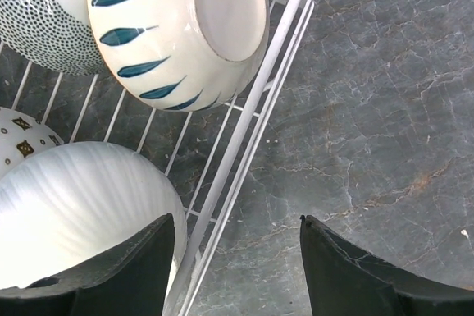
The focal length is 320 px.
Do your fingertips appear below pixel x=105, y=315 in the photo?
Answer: no
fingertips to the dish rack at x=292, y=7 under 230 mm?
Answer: yes
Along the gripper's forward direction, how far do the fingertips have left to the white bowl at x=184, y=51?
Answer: approximately 0.073 m
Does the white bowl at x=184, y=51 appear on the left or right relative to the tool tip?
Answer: left
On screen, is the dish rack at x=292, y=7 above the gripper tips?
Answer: yes
